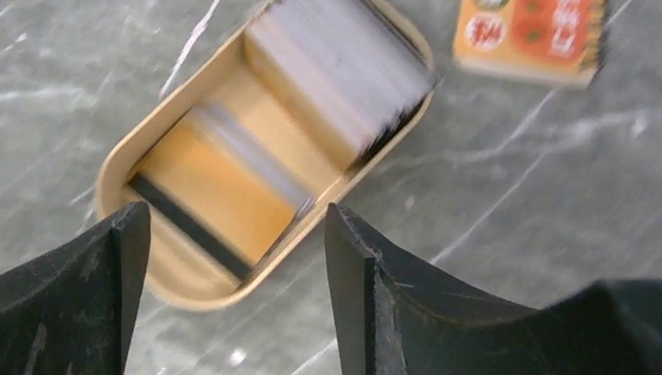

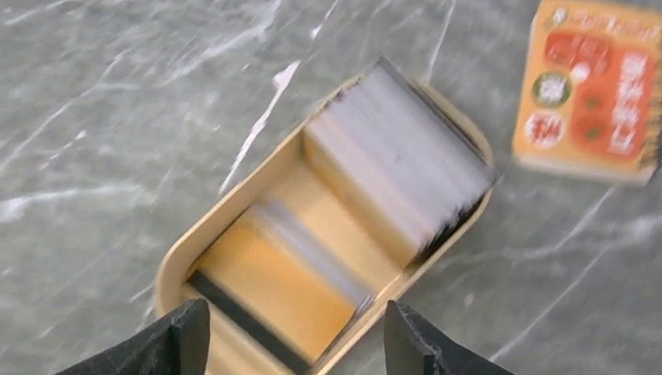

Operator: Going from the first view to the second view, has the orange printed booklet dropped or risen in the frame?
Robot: dropped
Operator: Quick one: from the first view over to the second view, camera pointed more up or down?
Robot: up
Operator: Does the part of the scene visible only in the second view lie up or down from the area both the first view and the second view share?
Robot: up
